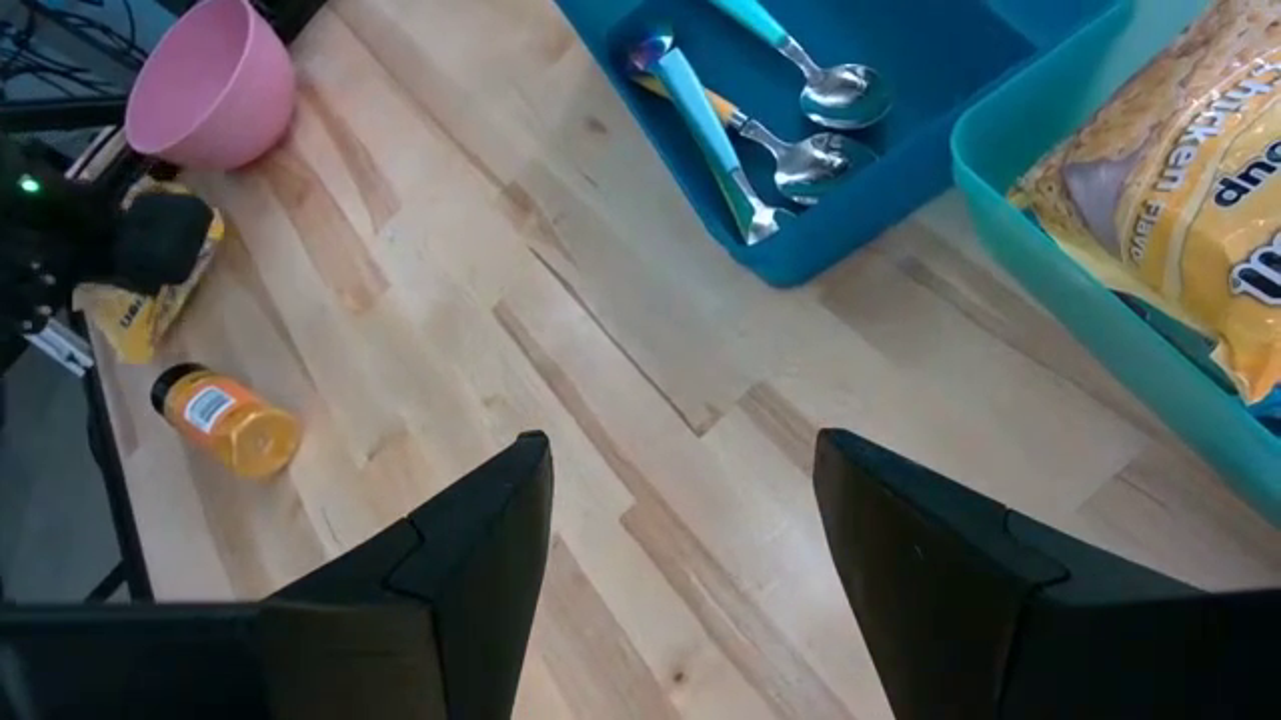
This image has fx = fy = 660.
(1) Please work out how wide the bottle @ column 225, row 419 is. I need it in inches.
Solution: 1.7 in
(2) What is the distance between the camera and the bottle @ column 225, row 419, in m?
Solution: 0.408 m
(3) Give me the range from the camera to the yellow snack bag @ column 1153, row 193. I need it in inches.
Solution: 7.8 in
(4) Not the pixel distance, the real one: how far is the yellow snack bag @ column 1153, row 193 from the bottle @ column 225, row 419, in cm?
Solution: 47.5 cm
